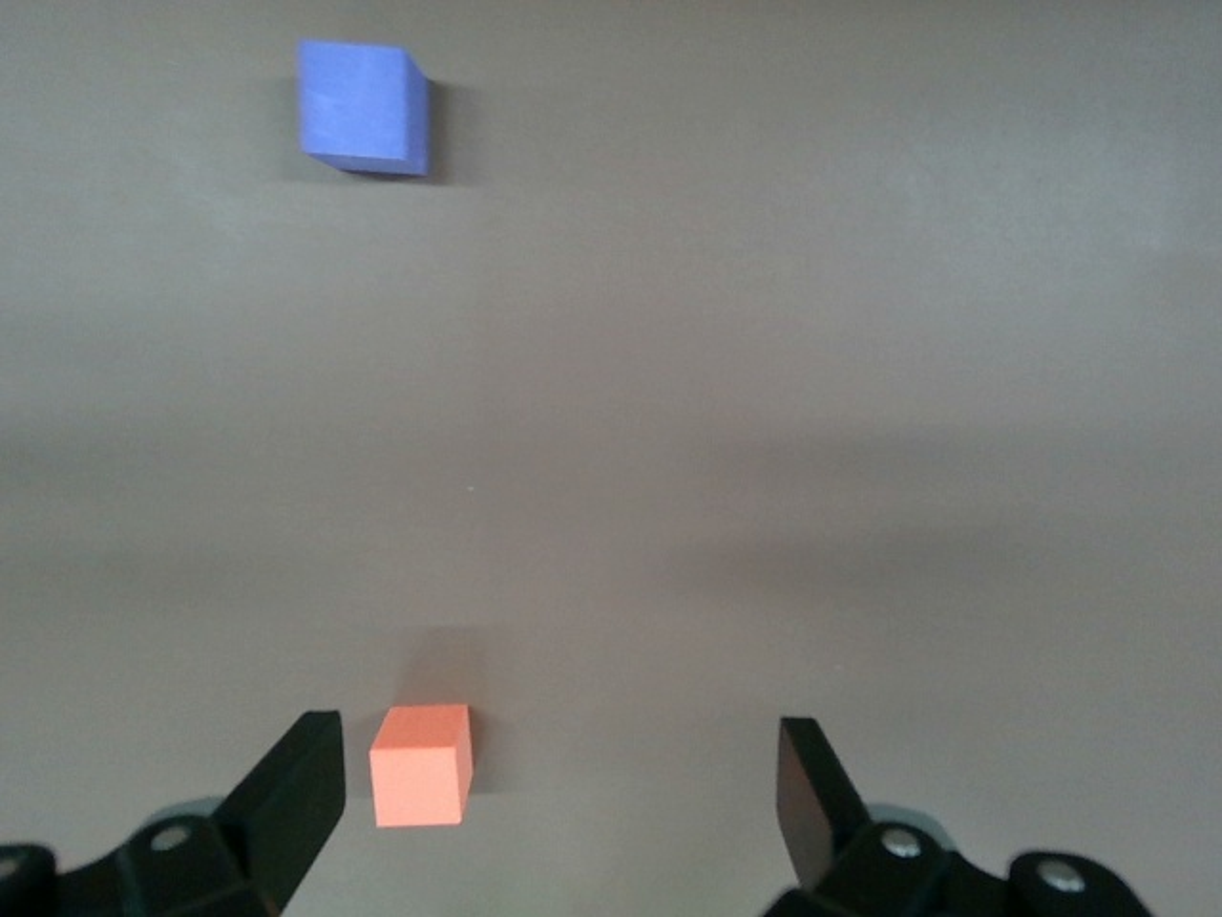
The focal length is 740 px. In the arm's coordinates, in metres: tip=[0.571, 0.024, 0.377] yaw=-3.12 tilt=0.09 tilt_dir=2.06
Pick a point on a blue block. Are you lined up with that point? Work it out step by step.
Blue block: at (363, 100)
Where the gripper would land: (573, 441)
Error right in the picture ≈ -0.115 m
Error up in the picture ≈ 0.212 m
Picture right, in the arm's axes = (cos(yaw), sin(yaw)) = (cos(-3.12), sin(-3.12)) = (-1.000, -0.022)
Picture up, in the arm's axes = (-sin(yaw), cos(yaw)) = (0.022, -1.000)
Move = error right · picture right + error up · picture up = -0.115 · (-1.000, -0.022) + 0.212 · (0.022, -1.000) = (0.120, -0.209) m
Target = tip + move = (0.571, 0.024) + (0.120, -0.209) = (0.691, -0.185) m
Distance to move = √(0.120² + (-0.209)²) = 0.241 m
Lined up (within 0.02 m)? 0.241 ≥ 0.02, so no
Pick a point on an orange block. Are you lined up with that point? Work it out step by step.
Orange block: at (422, 768)
Where the gripper would land: (573, 441)
Error right in the picture ≈ -0.112 m
Error up in the picture ≈ -0.226 m
Picture right, in the arm's axes = (cos(yaw), sin(yaw)) = (cos(-3.12), sin(-3.12)) = (-1.000, -0.022)
Picture up, in the arm's axes = (-sin(yaw), cos(yaw)) = (0.022, -1.000)
Move = error right · picture right + error up · picture up = -0.112 · (-1.000, -0.022) + (-0.226) · (0.022, -1.000) = (0.107, 0.228) m
Target = tip + move = (0.571, 0.024) + (0.107, 0.228) = (0.678, 0.252) m
Distance to move = √(0.107² + 0.228²) = 0.252 m
Lined up (within 0.02 m)? 0.252 ≥ 0.02, so no
